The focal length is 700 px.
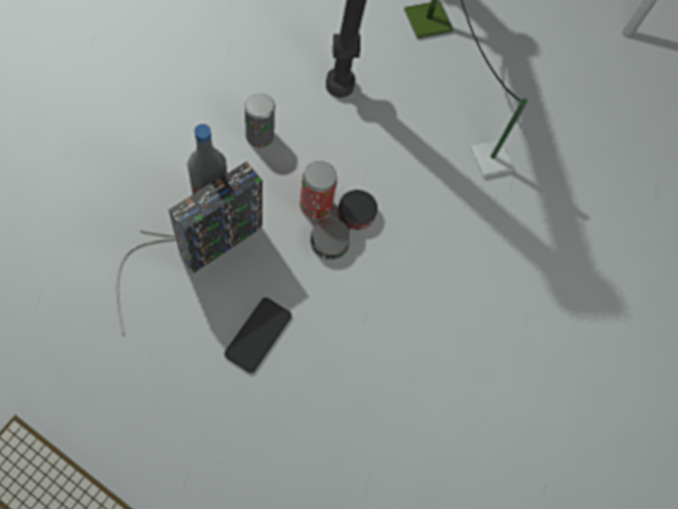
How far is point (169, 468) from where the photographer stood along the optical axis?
128.4 cm

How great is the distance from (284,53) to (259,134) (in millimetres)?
284

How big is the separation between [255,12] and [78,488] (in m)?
1.160

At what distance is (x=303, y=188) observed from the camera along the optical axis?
142.8 cm

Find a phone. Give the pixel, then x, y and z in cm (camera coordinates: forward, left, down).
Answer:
[257, 334], at (139.3, 16.1, 15.9)

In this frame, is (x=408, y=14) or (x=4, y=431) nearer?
(x=4, y=431)

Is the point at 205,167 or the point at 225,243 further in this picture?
the point at 225,243

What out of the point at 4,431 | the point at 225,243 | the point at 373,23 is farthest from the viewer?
the point at 373,23

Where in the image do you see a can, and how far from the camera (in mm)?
[330,238], 1465 mm

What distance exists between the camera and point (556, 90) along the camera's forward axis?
5.651ft

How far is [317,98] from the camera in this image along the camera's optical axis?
1645 millimetres

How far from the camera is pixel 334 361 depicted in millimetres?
1396

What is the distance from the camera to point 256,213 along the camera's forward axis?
4.642ft

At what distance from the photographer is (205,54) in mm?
1665

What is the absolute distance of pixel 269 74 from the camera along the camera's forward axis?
1.659 metres

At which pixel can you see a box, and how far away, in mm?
[218, 216], 1303 mm

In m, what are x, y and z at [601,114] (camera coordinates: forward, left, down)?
(1.706, -0.624, -0.334)

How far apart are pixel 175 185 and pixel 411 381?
649mm

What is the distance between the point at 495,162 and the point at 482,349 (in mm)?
433

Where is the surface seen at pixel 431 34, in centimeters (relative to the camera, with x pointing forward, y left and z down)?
(174.6, -22.8, -54.4)

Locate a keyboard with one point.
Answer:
(53, 496)
